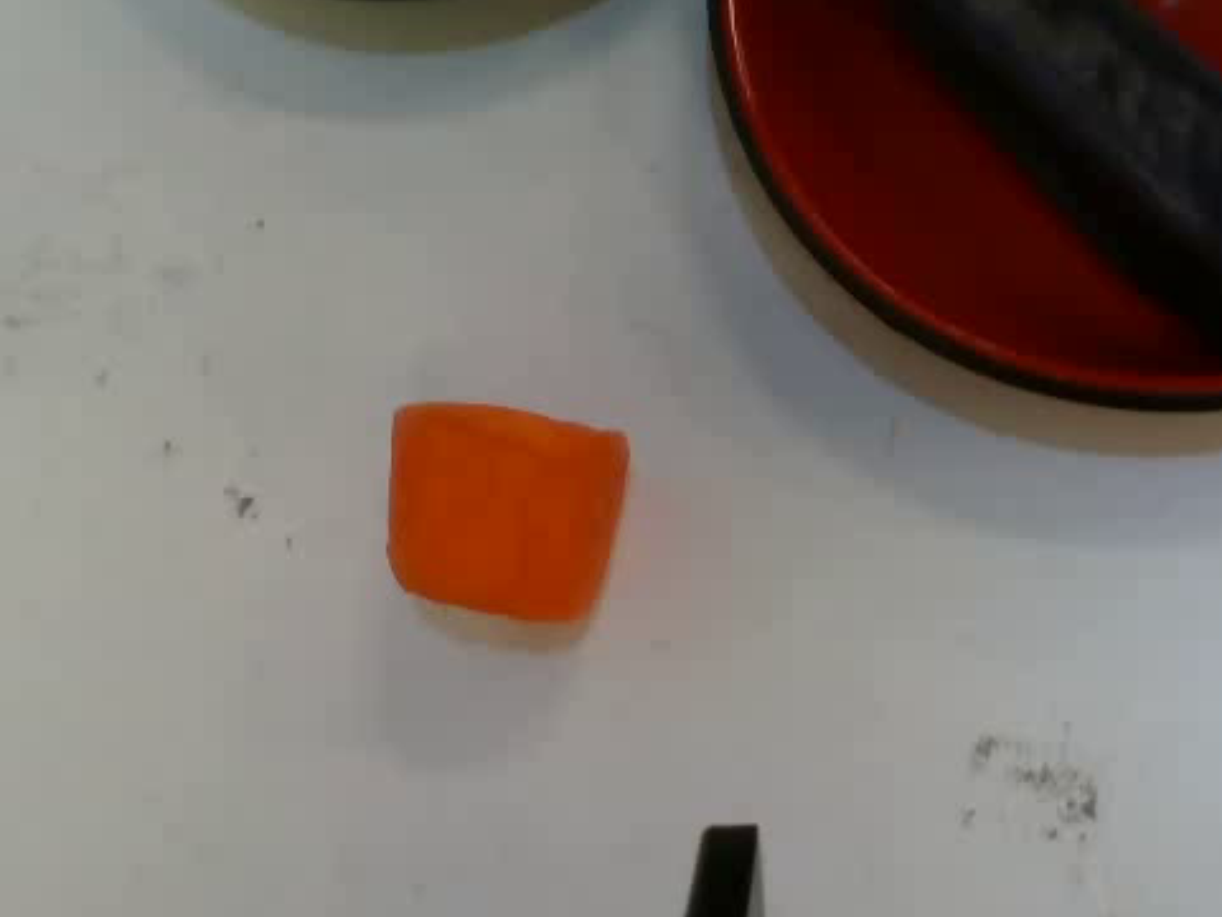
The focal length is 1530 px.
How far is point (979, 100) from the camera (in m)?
0.40
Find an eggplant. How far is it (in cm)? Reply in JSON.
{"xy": [1131, 130], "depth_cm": 37.4}
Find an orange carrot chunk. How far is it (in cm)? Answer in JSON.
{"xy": [504, 496], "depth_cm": 37.5}
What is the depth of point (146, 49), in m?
0.48
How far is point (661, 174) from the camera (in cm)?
44.0
